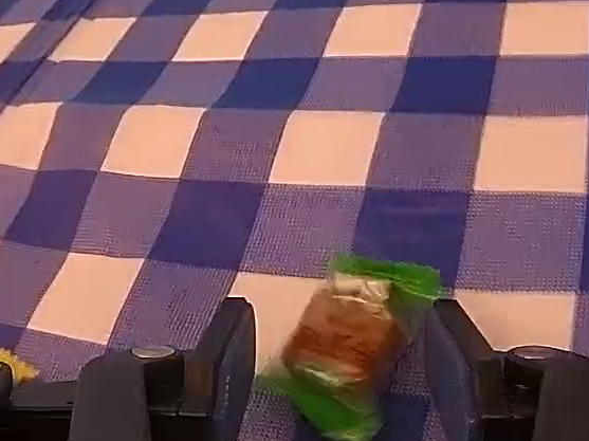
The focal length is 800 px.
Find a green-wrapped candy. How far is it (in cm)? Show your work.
Position in the image: (347, 350)
Edge pixels: (304, 310), (393, 363)
Size in pixels = √((393 − 304)² + (363 − 310)²) = 104 px
Physical size ≈ 2.2 cm
Depth = focal length × physical size / size in pixels = 800 × 2.2 / 104 = 16.9 cm
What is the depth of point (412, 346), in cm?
17.0
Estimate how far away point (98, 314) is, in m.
0.20
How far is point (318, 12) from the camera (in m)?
0.28
